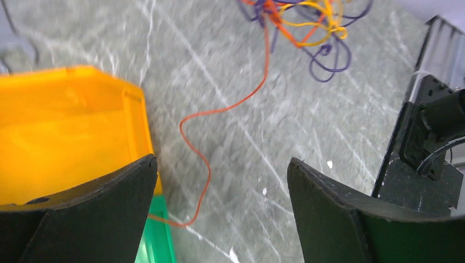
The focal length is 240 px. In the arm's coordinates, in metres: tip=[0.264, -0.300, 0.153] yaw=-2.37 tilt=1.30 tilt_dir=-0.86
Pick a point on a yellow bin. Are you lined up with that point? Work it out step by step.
Yellow bin: at (74, 132)
Where the gripper would land if lowered vertically: (198, 194)
Gap right in the picture ~ -0.142 m
Gap up in the picture ~ 0.057 m
Picture right, in the arm's axes = (cos(yaw), sin(yaw)) = (cos(-2.37), sin(-2.37)) = (-0.717, -0.697)
Picture up, in the arm's axes = (-sin(yaw), cos(yaw)) = (0.697, -0.717)
Move = gap right * picture right + gap up * picture up = -0.142 * (-0.717, -0.697) + 0.057 * (0.697, -0.717) = (0.142, 0.058) m
Target = tip + move = (0.264, -0.300) + (0.142, 0.058) = (0.406, -0.242) m
Length of the move = sqrt(0.142**2 + 0.058**2) = 0.153 m
Lined up (within 0.02 m)? 0.153 >= 0.02, so no
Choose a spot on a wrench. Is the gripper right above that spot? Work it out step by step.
Wrench: at (12, 40)
Where the gripper would land if lowered vertically: (198, 194)
Gap right in the picture ~ -0.231 m
Gap up in the picture ~ 0.160 m
Picture right, in the arm's axes = (cos(yaw), sin(yaw)) = (cos(-2.37), sin(-2.37)) = (-0.717, -0.697)
Picture up, in the arm's axes = (-sin(yaw), cos(yaw)) = (0.697, -0.717)
Move = gap right * picture right + gap up * picture up = -0.231 * (-0.717, -0.697) + 0.160 * (0.697, -0.717) = (0.277, 0.046) m
Target = tip + move = (0.264, -0.300) + (0.277, 0.046) = (0.541, -0.254) m
Length of the move = sqrt(0.277**2 + 0.046**2) = 0.281 m
Lined up (within 0.02 m)? 0.281 >= 0.02, so no
